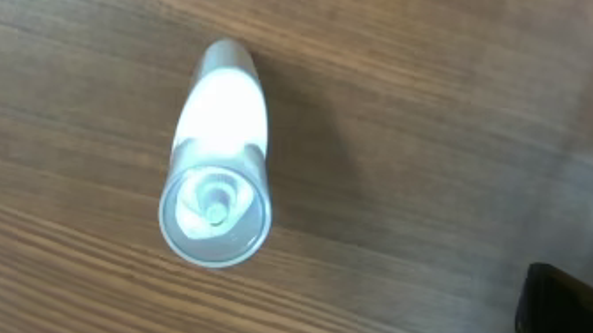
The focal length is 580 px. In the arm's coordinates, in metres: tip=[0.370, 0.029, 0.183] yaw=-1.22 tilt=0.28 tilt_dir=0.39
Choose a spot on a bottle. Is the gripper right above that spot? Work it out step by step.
Bottle: pixel (215, 209)
Where the gripper would land: (245, 171)
Error right in the picture ≈ -0.008 m
Error up in the picture ≈ -0.011 m
Picture right, in the arm's axes = (cos(yaw), sin(yaw)) = (cos(-1.22), sin(-1.22)) = (0.344, -0.939)
Picture up, in the arm's axes = (-sin(yaw), cos(yaw)) = (0.939, 0.344)
Move = error right · picture right + error up · picture up = -0.008 · (0.344, -0.939) + (-0.011) · (0.939, 0.344) = (-0.013, 0.004) m
Target = tip + move = (0.370, 0.029) + (-0.013, 0.004) = (0.357, 0.033) m
Distance to move = √((-0.013)² + 0.004²) = 0.014 m
Lined up (within 0.02 m)? 0.014 < 0.02, so yes
